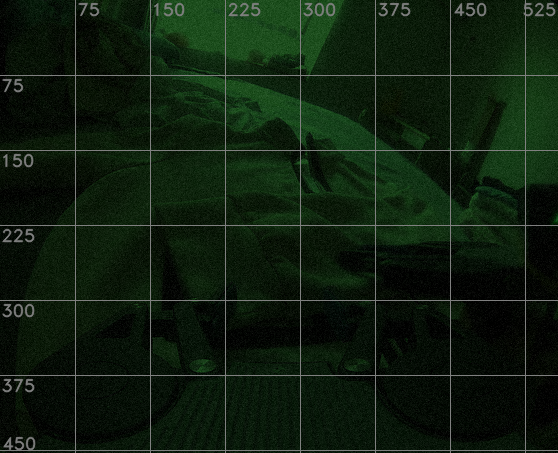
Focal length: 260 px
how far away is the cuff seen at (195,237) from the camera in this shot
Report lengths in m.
0.18 m

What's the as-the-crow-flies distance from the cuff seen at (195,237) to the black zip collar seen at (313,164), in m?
0.29 m

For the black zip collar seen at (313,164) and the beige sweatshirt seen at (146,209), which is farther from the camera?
the black zip collar

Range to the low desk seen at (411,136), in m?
1.71 m

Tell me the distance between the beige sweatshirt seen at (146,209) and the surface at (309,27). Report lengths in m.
2.94 m

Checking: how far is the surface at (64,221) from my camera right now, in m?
0.14 m

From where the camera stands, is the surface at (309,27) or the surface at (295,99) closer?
the surface at (295,99)

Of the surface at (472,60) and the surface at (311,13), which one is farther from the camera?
the surface at (311,13)

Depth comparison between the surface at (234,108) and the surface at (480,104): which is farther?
the surface at (480,104)

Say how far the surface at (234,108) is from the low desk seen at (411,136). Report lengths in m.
1.62 m

